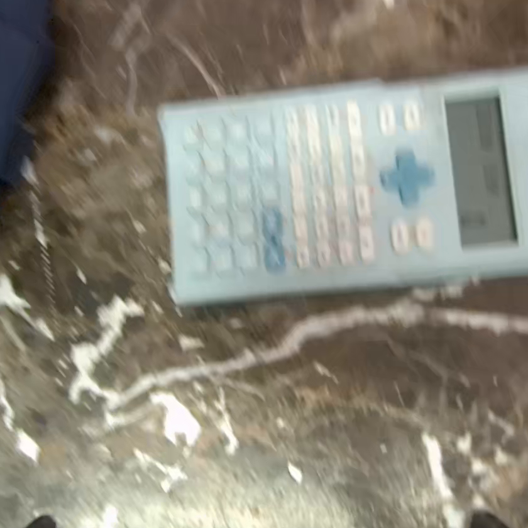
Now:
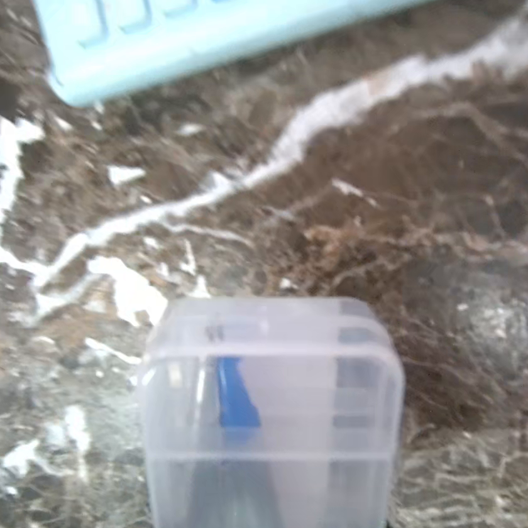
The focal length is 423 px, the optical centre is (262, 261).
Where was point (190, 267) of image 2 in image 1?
[220, 406]
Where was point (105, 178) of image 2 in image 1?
[177, 343]
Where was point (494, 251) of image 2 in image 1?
[399, 415]
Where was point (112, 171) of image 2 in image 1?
[182, 340]
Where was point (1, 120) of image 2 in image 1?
[116, 299]
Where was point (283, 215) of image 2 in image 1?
[284, 380]
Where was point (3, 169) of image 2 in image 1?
[108, 327]
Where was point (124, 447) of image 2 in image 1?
out of view
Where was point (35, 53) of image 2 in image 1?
[151, 267]
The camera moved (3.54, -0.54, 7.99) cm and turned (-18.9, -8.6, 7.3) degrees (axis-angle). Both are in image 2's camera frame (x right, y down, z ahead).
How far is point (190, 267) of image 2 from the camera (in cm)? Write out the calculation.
Same point in image 1: (220, 406)
Lens distortion: small, but non-square pixels can throw off triangulation
Depth by eye ≈ 12.0 cm
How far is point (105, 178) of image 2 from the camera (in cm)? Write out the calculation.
Same point in image 1: (177, 343)
Lens distortion: small, but non-square pixels can throw off triangulation
Depth by eye ≈ 11.9 cm
